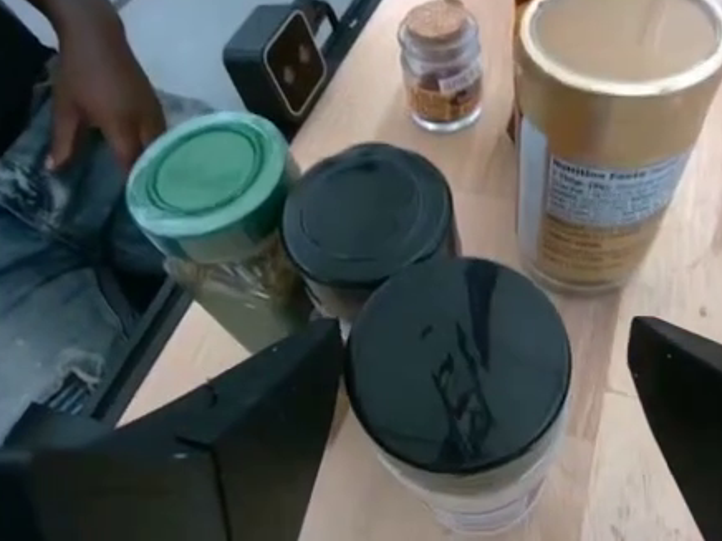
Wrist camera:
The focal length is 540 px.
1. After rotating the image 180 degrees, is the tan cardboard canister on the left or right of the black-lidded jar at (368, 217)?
Left
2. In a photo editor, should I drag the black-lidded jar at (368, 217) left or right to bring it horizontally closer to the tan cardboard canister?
Right
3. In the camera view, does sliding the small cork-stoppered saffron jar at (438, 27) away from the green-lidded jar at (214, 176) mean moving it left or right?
Right
